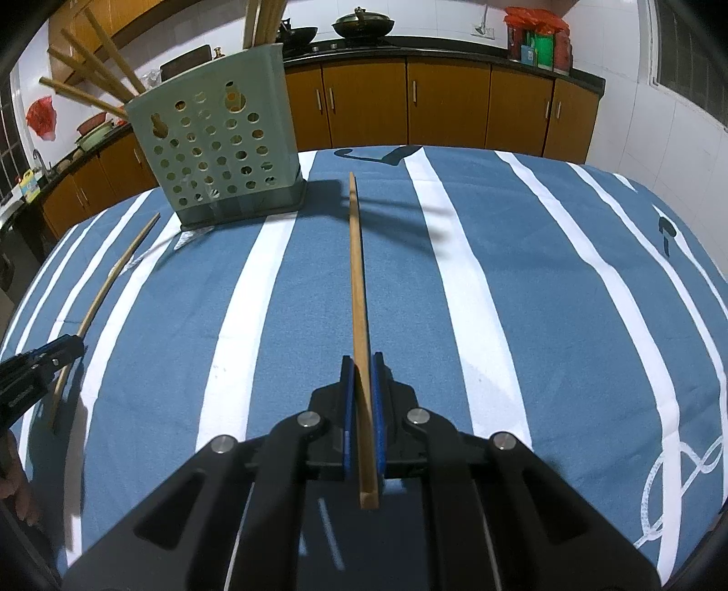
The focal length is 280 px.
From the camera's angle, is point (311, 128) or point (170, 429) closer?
point (170, 429)

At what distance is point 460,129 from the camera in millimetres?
1170

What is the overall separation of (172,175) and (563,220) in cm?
35.9

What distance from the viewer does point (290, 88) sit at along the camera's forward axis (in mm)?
997

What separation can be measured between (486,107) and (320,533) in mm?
1556

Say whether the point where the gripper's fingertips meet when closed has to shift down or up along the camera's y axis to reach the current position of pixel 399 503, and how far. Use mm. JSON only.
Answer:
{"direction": "down", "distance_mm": 48}

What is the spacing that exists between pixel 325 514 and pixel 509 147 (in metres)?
1.656

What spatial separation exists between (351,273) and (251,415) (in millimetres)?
99

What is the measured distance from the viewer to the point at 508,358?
0.129m

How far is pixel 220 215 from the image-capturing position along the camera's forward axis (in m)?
0.226

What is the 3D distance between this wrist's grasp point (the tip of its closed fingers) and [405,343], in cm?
2.7

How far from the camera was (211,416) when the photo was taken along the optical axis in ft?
0.388

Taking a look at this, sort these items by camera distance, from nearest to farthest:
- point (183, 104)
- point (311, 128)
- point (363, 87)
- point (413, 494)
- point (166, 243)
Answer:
point (413, 494) → point (183, 104) → point (166, 243) → point (363, 87) → point (311, 128)

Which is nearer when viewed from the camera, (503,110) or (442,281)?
(442,281)

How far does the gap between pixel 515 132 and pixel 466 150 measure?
1271mm

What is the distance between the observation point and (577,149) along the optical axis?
1132 mm

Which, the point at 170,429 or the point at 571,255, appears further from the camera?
the point at 571,255

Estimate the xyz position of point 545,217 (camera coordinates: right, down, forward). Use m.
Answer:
(0.169, -0.072, 0.210)

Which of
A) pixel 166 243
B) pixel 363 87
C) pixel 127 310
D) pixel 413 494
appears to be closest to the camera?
pixel 413 494

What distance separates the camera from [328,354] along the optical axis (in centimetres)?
14.0

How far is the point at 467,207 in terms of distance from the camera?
0.220 metres

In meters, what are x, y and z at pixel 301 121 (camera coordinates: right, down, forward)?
(-0.293, -0.845, 1.138)

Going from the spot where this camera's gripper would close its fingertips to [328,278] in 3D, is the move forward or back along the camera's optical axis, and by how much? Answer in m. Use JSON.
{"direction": "forward", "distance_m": 0.045}

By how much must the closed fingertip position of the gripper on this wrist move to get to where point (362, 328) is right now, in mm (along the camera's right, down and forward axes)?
(-1, -20, 12)

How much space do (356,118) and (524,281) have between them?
129.9 centimetres

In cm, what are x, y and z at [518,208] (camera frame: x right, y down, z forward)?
(14.3, -8.1, 22.0)

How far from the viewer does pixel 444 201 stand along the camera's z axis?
0.227m
